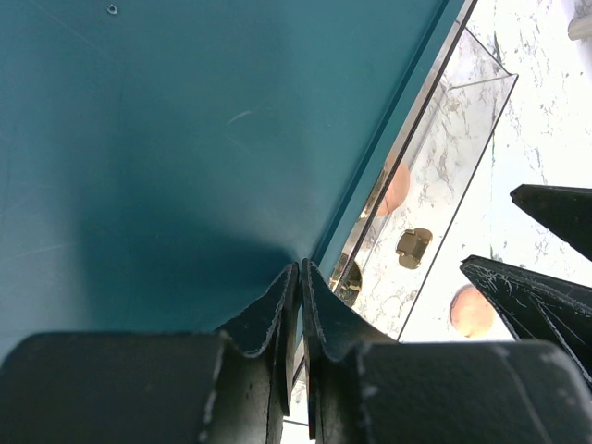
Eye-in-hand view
The scene depth at the point at (399, 111) is 15.5 centimeters.
Comparing how far the point at (216, 314) and the point at (66, 82) are from the camera, the nearer is the point at (66, 82).
The range from the camera to the point at (549, 265) is 46.8 centimeters.
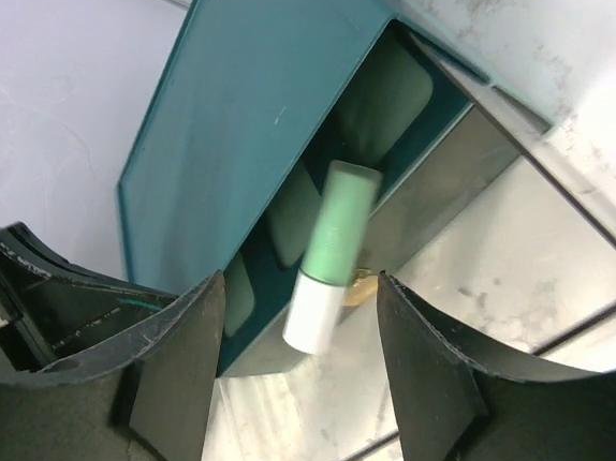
The scene depth at the point at (363, 436) is 35.5 centimeters.
Comparing how far the point at (73, 220) and the point at (424, 8) are from the camera, the nearer is the point at (424, 8).
The range from the camera to the point at (205, 233) is 28.3 centimeters.
